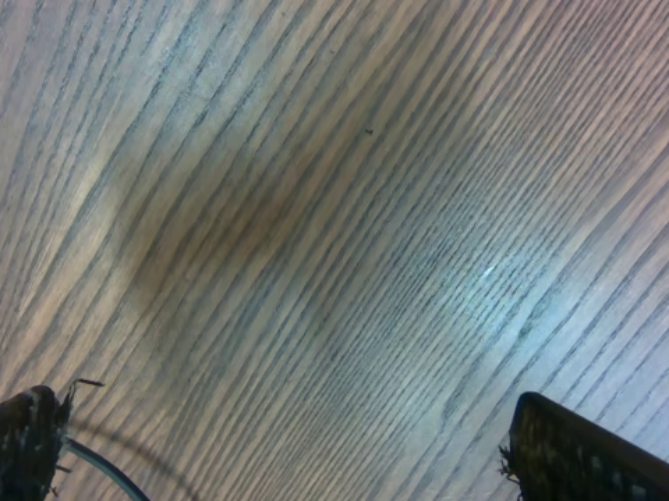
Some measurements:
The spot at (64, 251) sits 156mm from the camera.
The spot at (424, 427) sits 194mm from the camera.
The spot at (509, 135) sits 163mm from the camera.
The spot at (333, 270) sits 169mm from the camera.
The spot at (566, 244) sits 177mm from the camera.
